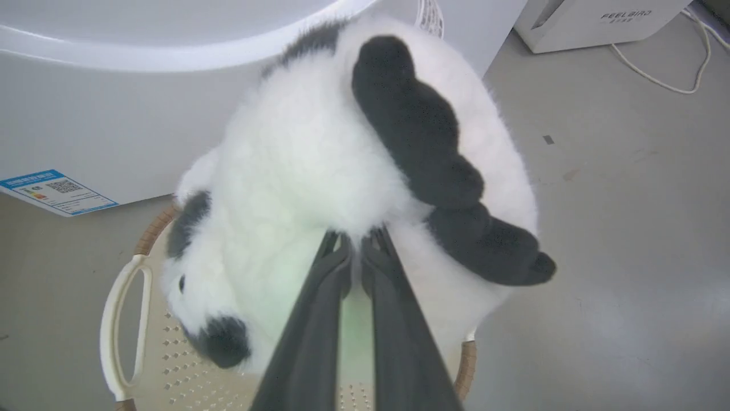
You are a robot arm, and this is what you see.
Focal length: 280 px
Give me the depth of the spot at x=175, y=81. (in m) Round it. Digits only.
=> 0.25
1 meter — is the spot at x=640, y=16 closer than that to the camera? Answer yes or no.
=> yes
